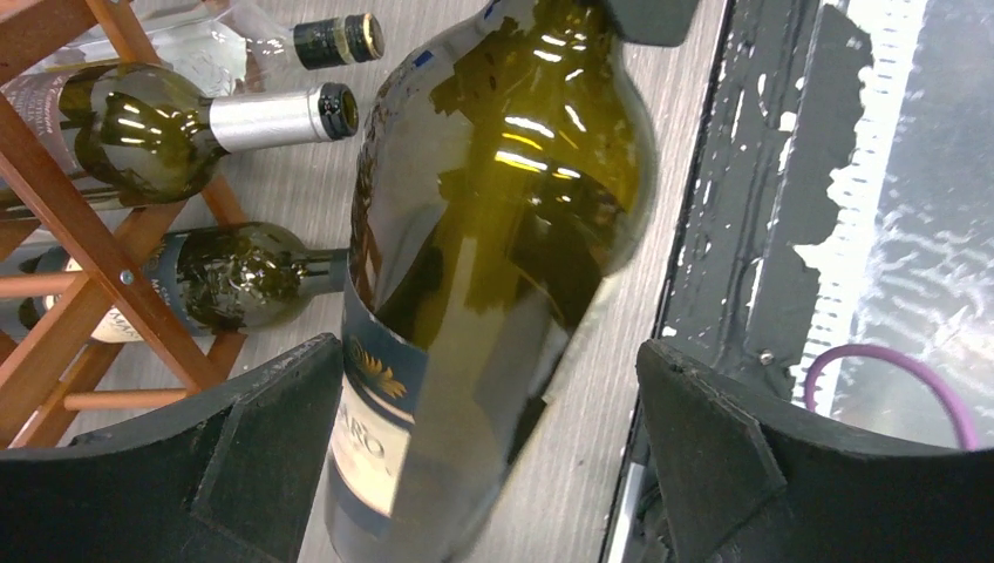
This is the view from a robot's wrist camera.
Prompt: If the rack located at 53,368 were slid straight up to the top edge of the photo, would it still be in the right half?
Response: No.

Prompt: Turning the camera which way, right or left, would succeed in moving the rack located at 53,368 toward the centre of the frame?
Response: Left.

